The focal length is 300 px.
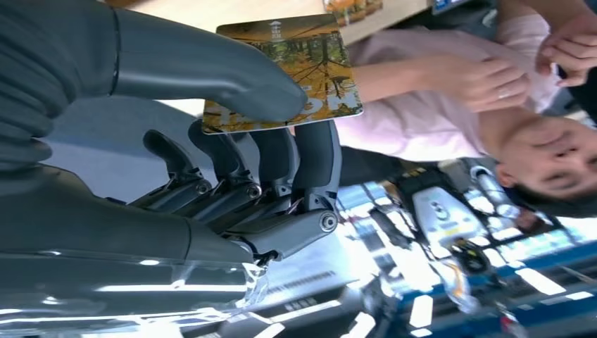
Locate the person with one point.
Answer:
(450, 105)

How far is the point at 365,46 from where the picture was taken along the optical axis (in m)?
0.646

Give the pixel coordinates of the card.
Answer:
[296,70]

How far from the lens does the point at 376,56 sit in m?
0.642
